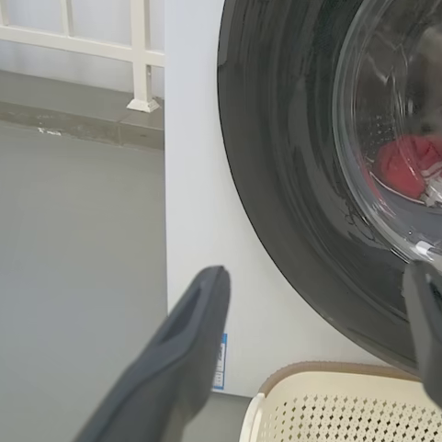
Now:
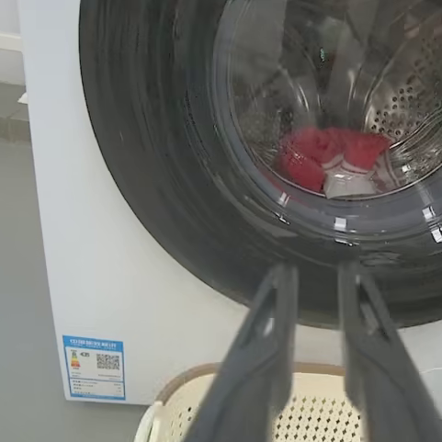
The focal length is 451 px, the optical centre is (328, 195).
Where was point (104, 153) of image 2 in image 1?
[230, 152]
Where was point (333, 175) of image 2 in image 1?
[432, 182]
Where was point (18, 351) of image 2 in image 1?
[126, 335]
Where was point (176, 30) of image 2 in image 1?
[304, 37]
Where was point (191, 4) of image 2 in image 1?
[320, 12]
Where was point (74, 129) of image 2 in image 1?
[203, 129]
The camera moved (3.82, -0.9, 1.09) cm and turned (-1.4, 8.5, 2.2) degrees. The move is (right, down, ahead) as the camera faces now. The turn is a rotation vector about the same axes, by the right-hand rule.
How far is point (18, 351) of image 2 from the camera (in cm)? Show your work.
Same point in image 1: (126, 335)
Lens distortion: too large to triangulate
Depth by eye ≈ 59.7 cm
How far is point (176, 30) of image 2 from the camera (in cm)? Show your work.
Same point in image 1: (304, 37)
Lens distortion: small
Without the rotation = (304, 37) rotated by (1.4, -8.5, -2.2) degrees = (229, 24)
Parallax in x = 229 − 176 = 53 px
Pixels from centre = 229 − 328 = -99 px
Depth = (focal length × move right − pixels from centre × move ahead) ÷ parallax = (451 × 3.82 − (-99) × 1.09) ÷ 53 = (1722.82 − (-107.91)) ÷ 53 = 1830.73 ÷ 53 = 34.5 cm
